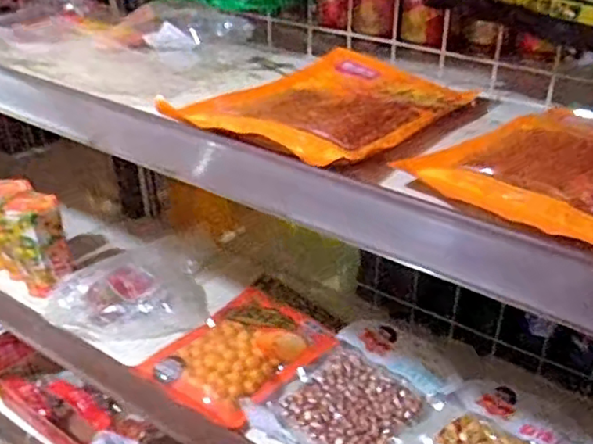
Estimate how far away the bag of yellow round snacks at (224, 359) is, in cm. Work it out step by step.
Edge pixels: (180, 405), (291, 305)
True size ≈ 18.5 cm
Size in the image = sqrt((291 - 180)^2 + (405 - 305)^2) = 149 px
Focal length ≈ 610 px
Distance from the camera = focal length * true size / size in the image = 610 * 18.5 / 149 = 75.7 cm
